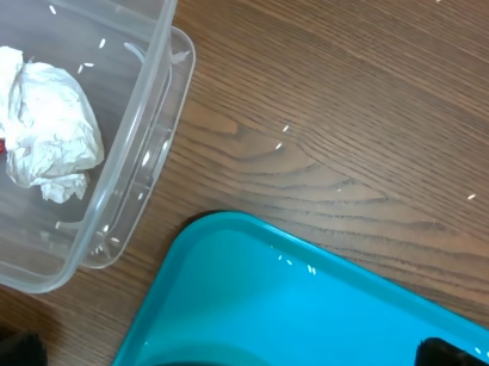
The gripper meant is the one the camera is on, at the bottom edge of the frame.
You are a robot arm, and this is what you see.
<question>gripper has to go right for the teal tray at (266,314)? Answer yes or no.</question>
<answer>Yes.</answer>
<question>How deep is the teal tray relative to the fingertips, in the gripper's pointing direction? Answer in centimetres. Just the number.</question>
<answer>17</answer>
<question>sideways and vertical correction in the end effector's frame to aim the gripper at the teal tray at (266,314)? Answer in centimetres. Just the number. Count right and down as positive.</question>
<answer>3, 13</answer>
